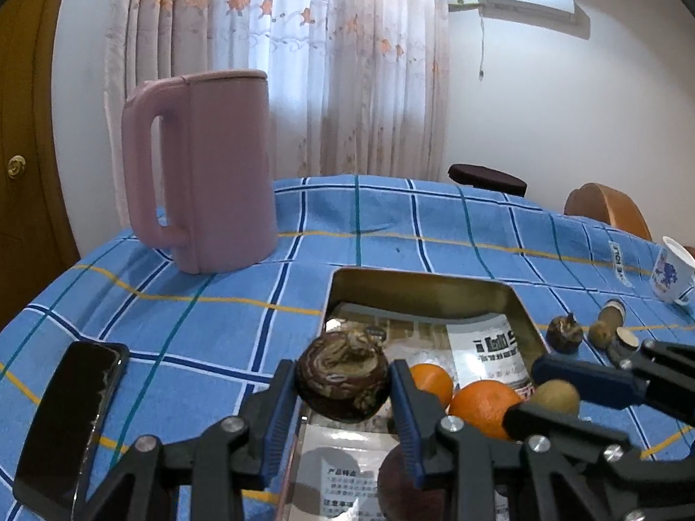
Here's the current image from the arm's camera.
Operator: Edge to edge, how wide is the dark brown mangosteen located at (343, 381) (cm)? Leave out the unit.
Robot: 3.5
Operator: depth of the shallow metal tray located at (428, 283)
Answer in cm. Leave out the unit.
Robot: 22.8
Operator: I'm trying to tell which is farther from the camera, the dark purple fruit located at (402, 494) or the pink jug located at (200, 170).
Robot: pink jug
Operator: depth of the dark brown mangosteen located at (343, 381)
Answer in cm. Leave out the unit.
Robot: 10.3
